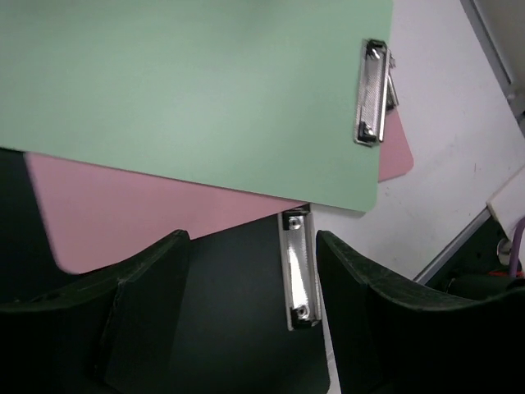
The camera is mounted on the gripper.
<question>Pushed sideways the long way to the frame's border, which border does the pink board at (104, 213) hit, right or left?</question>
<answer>right</answer>
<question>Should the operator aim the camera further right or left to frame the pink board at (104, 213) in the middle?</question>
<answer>left</answer>
